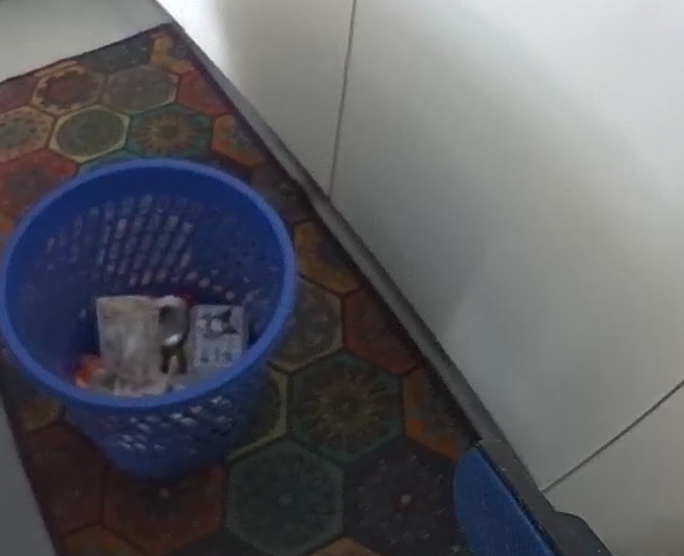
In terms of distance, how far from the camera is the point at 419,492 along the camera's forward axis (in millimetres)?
677

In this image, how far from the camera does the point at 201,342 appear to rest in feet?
2.069

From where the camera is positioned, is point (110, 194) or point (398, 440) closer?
point (110, 194)

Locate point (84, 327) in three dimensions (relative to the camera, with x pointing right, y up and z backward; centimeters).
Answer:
(-27.8, -5.5, -64.5)

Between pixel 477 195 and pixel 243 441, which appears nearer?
pixel 477 195

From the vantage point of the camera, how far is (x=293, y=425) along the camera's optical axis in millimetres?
701

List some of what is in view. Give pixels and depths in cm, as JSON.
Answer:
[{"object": "rug", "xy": [191, 508], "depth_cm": 63.1}]

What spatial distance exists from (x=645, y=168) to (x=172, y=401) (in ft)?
1.157

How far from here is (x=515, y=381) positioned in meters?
0.566

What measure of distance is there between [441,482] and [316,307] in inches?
10.48

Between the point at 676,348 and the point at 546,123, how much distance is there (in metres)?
0.174

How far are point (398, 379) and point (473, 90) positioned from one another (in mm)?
389

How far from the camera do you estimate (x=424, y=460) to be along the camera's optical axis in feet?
2.288

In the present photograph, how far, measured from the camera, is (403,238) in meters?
0.648

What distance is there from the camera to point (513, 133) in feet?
1.468

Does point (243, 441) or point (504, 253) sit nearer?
point (504, 253)

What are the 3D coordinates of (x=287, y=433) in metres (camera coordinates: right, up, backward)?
(-0.058, -0.175, -0.695)

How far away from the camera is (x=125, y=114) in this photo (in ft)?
3.130
